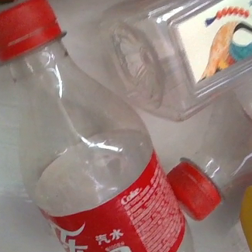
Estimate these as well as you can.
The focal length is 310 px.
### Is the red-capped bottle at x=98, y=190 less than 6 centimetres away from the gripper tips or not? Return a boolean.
True

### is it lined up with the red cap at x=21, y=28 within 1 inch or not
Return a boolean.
False

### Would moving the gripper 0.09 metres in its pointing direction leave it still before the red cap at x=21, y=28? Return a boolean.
False

